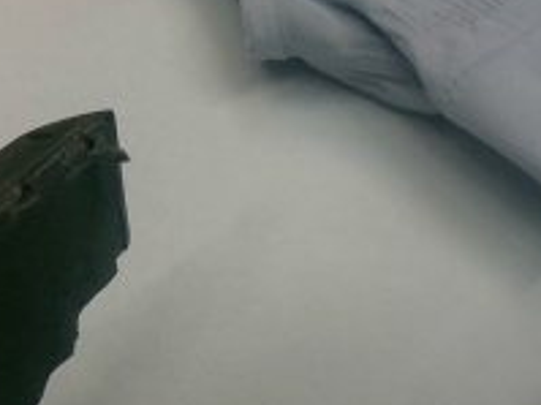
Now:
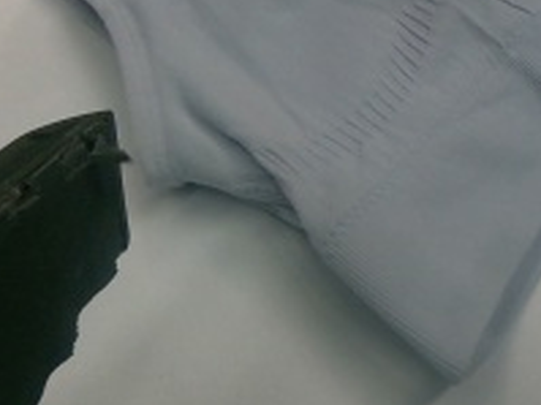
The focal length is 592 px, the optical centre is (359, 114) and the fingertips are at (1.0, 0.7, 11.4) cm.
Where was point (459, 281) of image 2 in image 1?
out of view
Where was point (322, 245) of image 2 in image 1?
[443, 93]
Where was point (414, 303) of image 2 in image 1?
out of view
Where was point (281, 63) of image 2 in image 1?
out of view
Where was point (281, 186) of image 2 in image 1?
[396, 42]
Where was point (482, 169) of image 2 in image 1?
out of view
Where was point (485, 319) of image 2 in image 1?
out of view
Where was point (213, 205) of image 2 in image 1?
[312, 88]
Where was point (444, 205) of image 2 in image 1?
out of view
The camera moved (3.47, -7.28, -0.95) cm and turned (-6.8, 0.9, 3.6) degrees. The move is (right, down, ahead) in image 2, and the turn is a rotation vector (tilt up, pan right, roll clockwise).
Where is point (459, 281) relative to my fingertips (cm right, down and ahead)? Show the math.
Match in image 1: out of view, so can't triangulate
Depth by eye ~ 19.0 cm
Right of the camera = (x - centre x) * depth / focal length = (459 - 359) * 19.0 / 592 = 3.2 cm
Down from the camera = (y - centre y) * depth / focal length = (281 - 114) * 19.0 / 592 = 5.4 cm
Offset = (right, down, depth) - fingertips = (3.2, 5.4, 19.0) - (1.0, 0.7, 11.4) = (2.2, 4.7, 7.6) cm
Between the fingers? no
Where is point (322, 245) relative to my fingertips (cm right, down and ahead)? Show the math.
Match in image 1: (443, 93)
Lens distortion: small
With the camera's turn undone = (443, 93) rotated by (6.8, -0.9, -3.6) degrees = (431, 17)
Shift in y = 17 - 245 = -228 px
Pixels from centre = 17 - 114 = -97 px
Depth = (focal length * move down - pixels from centre * move ahead) / shift = (592 * (-7.28) - (-97) * (-0.95)) / (-228) = (-4309.76 - 92.15) / (-228) = -4401.91 / (-228) = 19.3 cm
Right of the camera = (x - centre x) * depth / focal length = (322 - 359) * 19.3 / 592 = -1.2 cm
Down from the camera = (y - centre y) * depth / focal length = (245 - 114) * 19.3 / 592 = 4.3 cm
Offset = (right, down, depth) - fingertips = (-1.2, 4.3, 19.3) - (1.0, 0.7, 11.4) = (-2.2, 3.6, 7.9) cm
Between the fingers? no
